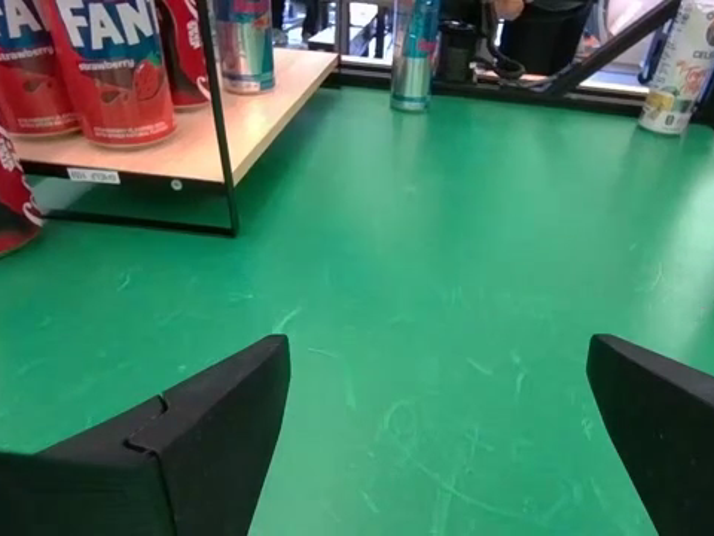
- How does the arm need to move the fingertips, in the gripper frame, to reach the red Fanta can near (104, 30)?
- Roughly 7.7 inches left, 3.8 inches up and 9.4 inches forward.
